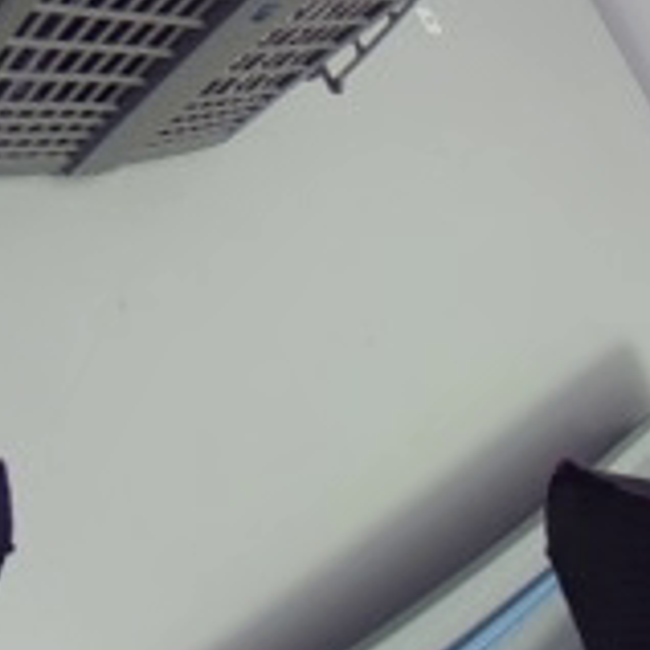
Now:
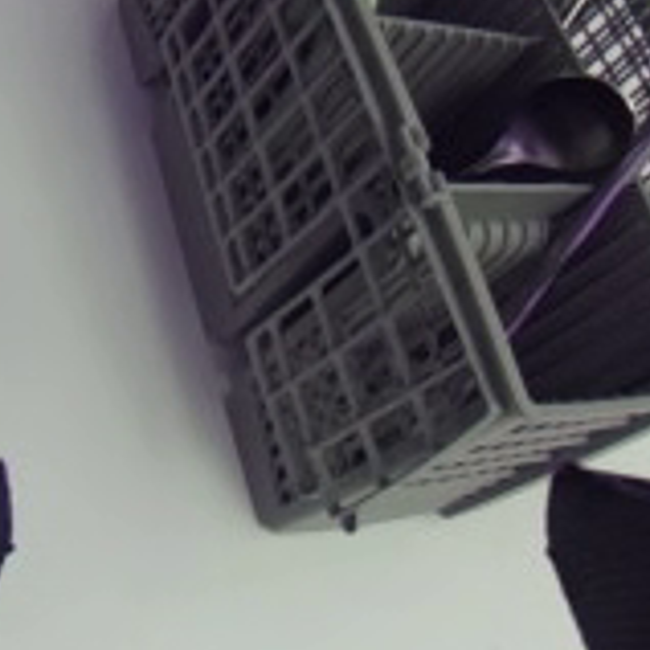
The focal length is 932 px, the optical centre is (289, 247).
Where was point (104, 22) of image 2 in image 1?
out of view
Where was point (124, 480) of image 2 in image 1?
out of view
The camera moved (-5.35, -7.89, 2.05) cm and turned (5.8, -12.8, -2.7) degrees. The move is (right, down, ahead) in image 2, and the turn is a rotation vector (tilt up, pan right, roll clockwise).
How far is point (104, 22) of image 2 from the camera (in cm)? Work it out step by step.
Same point in image 1: out of view, so can't triangulate
Estimated depth ≈ 33.7 cm
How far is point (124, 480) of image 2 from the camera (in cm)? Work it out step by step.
Same point in image 1: out of view, so can't triangulate
Estimated depth ≈ 25.6 cm
